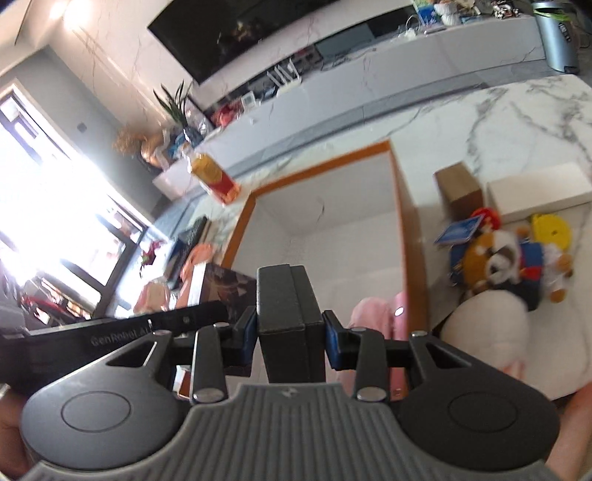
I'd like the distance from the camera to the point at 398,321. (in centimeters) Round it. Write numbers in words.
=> twenty-one centimetres
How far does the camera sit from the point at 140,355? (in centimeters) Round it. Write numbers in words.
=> seven centimetres
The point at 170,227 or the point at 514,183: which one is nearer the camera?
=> the point at 514,183
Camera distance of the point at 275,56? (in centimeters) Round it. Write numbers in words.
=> one hundred sixty-three centimetres
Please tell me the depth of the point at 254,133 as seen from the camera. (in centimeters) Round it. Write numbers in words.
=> one hundred ninety-two centimetres
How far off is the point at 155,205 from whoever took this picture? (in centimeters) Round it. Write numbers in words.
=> two hundred seventy centimetres
